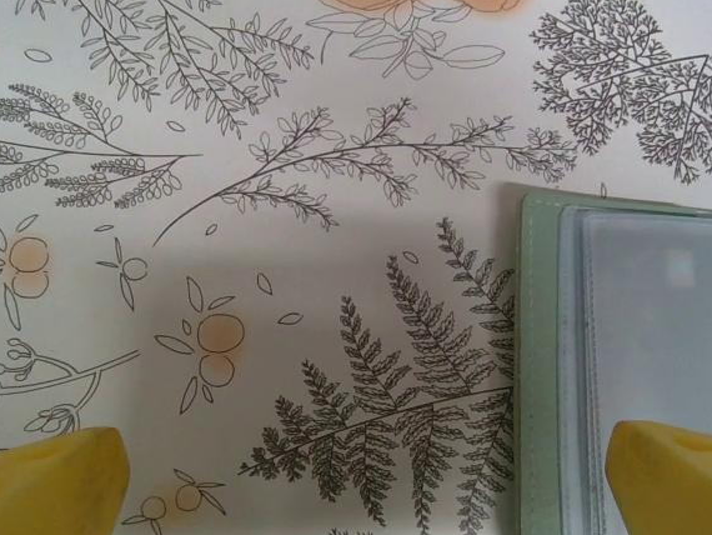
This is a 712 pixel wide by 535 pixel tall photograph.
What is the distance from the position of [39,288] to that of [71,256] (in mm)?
12

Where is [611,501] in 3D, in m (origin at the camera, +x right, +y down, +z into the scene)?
(0.067, 0.061, 0.125)

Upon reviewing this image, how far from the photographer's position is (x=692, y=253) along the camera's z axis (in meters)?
0.14

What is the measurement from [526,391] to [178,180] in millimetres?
115

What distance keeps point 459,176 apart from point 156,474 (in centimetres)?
12.0

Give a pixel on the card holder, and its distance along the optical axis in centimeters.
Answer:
(541, 381), 13.0 centimeters

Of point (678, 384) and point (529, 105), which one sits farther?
point (529, 105)

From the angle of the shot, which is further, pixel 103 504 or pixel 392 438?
pixel 392 438

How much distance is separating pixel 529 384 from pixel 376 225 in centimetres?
6.1

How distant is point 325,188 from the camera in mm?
145

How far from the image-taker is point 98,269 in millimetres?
136

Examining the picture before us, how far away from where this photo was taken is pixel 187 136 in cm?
14.5

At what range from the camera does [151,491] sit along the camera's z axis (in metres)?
0.13

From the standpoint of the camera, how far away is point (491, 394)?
13.8 cm

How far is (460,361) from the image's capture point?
13.9 cm

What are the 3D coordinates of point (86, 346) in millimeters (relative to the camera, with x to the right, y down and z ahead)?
(-73, 22, 132)

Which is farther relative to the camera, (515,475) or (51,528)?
(515,475)

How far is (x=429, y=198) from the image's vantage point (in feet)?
0.48
